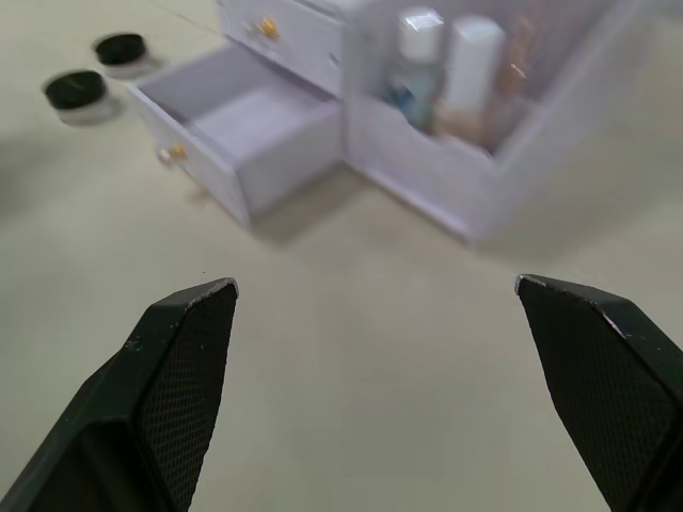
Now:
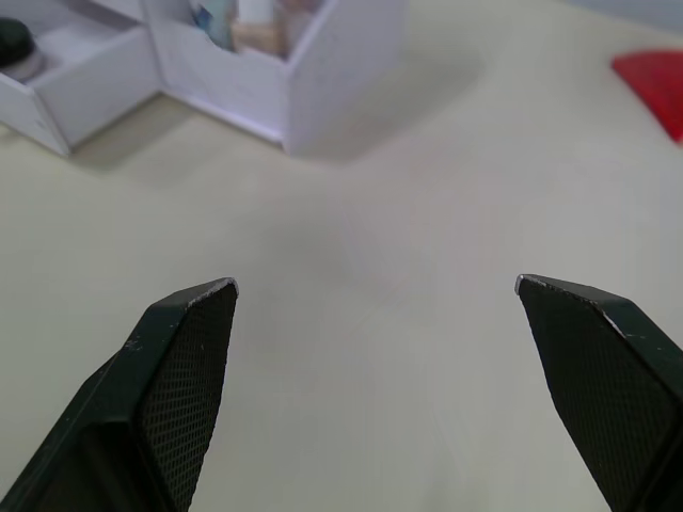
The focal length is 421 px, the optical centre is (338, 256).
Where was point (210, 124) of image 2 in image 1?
[387, 200]
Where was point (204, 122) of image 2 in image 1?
[380, 197]
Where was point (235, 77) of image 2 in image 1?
[426, 162]
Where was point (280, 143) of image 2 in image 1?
[462, 236]
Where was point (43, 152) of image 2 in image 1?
[227, 215]
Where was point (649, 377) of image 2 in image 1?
on the gripper
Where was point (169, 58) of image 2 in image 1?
[357, 132]
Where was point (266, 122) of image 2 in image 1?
[451, 211]
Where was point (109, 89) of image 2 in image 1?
[297, 163]
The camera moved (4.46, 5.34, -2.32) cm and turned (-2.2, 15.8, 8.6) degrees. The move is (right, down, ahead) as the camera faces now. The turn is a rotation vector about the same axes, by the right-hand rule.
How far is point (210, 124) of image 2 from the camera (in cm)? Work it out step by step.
In image 1: (387, 200)
Lens distortion: small
Corrected for the turn = (387, 200) rotated by (2.2, -15.8, -8.6) degrees = (260, 185)
Disparity in y = 185 - 124 = 61 px
Pixels from centre = 185 - 256 = -71 px
Depth = (focal length · move down - pixels from centre · move ahead) / disparity = (421 · 5.34 - (-71) · (-2.32)) / 61 = (2248.14 - 164.72) / 61 = 2083.42 / 61 = 34.2 cm
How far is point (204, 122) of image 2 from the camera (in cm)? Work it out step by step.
In image 1: (380, 197)
Lens distortion: small
Corrected for the turn = (380, 197) rotated by (2.2, -15.8, -8.6) degrees = (252, 183)
Disparity in y = 183 - 122 = 61 px
Pixels from centre = 183 - 256 = -73 px
Depth = (focal length · move down - pixels from centre · move ahead) / disparity = (421 · 5.34 - (-73) · (-2.32)) / 61 = (2248.14 - 169.36) / 61 = 2078.78 / 61 = 34.1 cm
